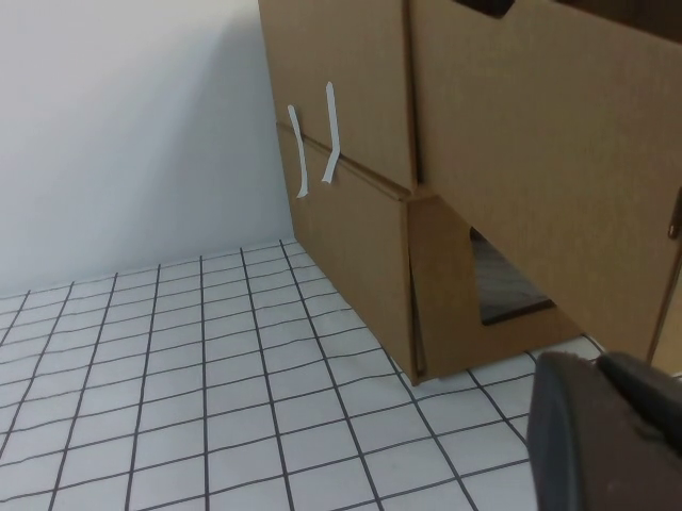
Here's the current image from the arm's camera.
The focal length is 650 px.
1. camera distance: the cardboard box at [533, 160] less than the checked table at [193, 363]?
yes
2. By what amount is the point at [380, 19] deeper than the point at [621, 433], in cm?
Estimated 29.0 cm.
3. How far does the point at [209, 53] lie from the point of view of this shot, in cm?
66.7 cm or so.
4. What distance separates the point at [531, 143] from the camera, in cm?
It's 27.8 cm away.
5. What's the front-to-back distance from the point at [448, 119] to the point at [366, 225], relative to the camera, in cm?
Depth difference is 13.5 cm.
